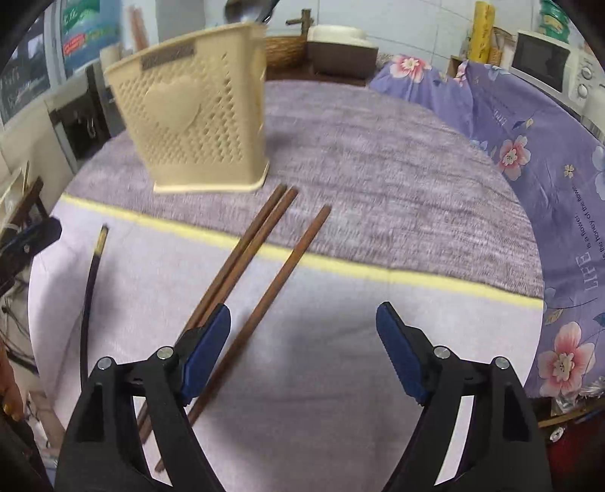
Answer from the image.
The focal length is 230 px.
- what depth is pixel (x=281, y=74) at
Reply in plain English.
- Pixel (x=281, y=74) has a depth from the camera of 0.615 m.
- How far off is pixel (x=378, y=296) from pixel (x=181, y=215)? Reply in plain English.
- Straight-line distance, pixel (x=181, y=215) to pixel (x=378, y=296): 0.186 m.
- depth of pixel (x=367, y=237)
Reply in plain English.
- In this image, the depth of pixel (x=367, y=237) is roughly 0.184 m.
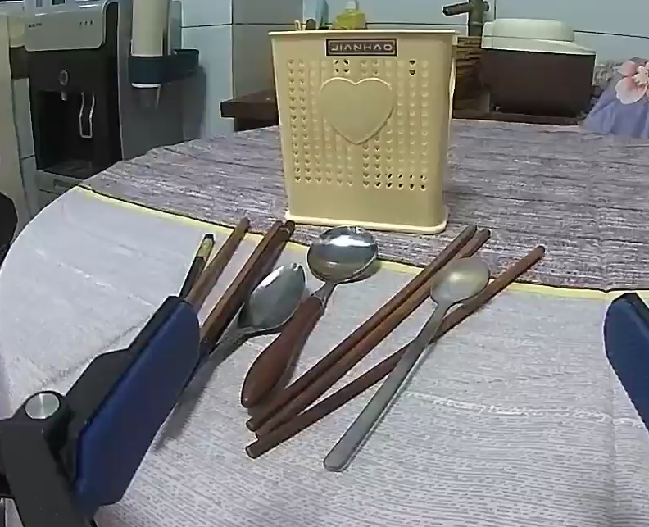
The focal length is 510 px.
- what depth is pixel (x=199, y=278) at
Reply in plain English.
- Pixel (x=199, y=278) has a depth from the camera of 0.326 m.
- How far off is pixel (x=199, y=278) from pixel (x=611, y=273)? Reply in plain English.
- Straight-line distance, pixel (x=611, y=273) to pixel (x=199, y=278): 0.272 m.
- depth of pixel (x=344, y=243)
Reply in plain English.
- In this image, the depth of pixel (x=344, y=243) is roughly 0.327 m.
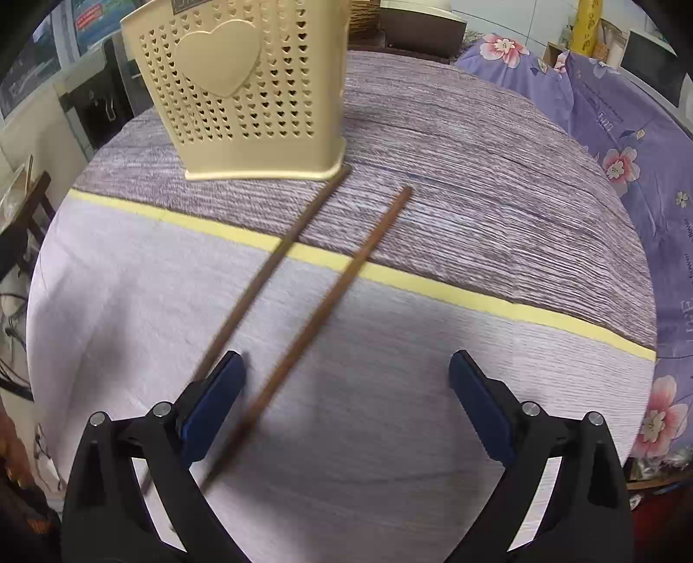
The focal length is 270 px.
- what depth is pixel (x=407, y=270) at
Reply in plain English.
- Pixel (x=407, y=270) has a depth from the camera of 0.141 m.
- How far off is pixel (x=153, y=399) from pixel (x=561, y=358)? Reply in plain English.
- Straight-line distance, pixel (x=561, y=358) to pixel (x=153, y=399): 0.222 m.
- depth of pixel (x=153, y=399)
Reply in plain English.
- In this image, the depth of pixel (x=153, y=399) is roughly 0.100 m.
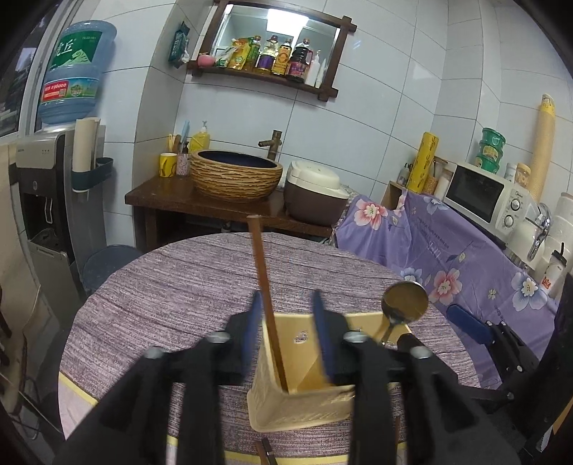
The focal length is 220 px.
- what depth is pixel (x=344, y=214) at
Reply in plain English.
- Pixel (x=344, y=214) has a depth from the camera of 0.849 m.
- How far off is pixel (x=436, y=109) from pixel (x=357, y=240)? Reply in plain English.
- Straight-line distance, pixel (x=357, y=240) to pixel (x=436, y=109): 1.131 m.
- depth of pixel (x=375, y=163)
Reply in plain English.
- In this image, the depth of pixel (x=375, y=163) is roughly 1.168 m.
